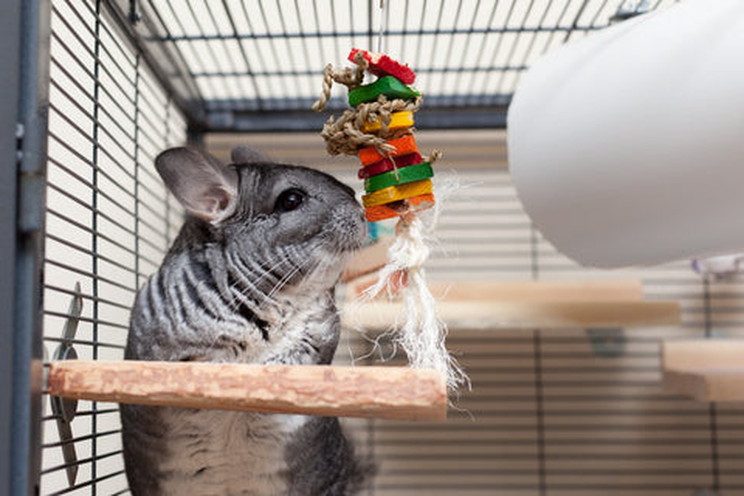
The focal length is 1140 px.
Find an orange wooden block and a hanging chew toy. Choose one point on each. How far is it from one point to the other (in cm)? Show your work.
Orange wooden block: pixel (399, 208), depth ~ 57.8 cm
Hanging chew toy: pixel (394, 191), depth ~ 56.7 cm
Difference across the image ~ 0.8 cm
Depth difference = 57.8 - 56.7 = 1.1 cm
Distance = sqrt(difference across the image**2 + depth difference**2) = sqrt(0.8**2 + 1.1**2) = 1.4 cm
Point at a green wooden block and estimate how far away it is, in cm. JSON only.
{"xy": [382, 89], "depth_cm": 56.7}
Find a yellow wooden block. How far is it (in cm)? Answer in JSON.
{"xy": [397, 192], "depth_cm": 56.7}
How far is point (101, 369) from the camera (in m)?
0.561
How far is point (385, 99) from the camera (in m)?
0.565
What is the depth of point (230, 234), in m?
0.703
